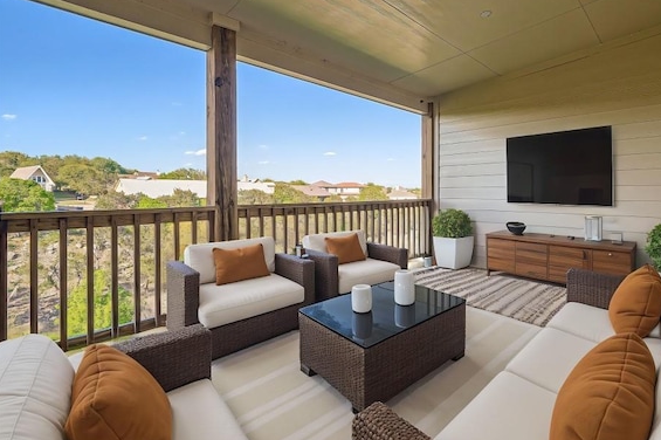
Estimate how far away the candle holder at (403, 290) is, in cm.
224.2
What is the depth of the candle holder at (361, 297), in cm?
209.0
